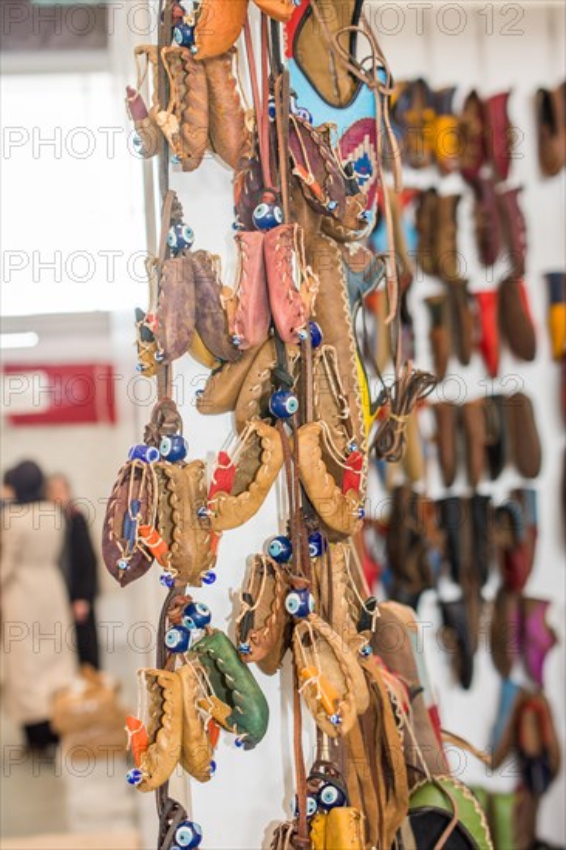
Question: From this photo, how wide is the green leather shoe at (234, 688) (cm)? Roughly is fine. Answer in JSON.
Answer: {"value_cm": 3}

Question: I want to know how far the green leather shoe at (234, 688) is from the camera. Measure in cm. Roughly is fine. Answer in JSON.
Answer: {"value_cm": 107}

Question: Please estimate the real-world length of the green leather shoe at (234, 688), taking its longest visible dimension. Measure in cm. Roughly is fine. Answer in JSON.
Answer: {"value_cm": 8}

